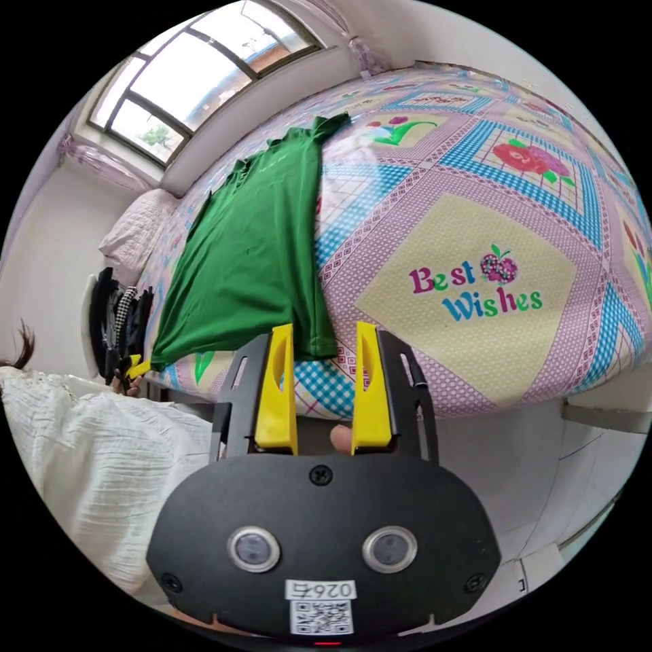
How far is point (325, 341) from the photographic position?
0.21 m

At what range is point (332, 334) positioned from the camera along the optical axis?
212 millimetres
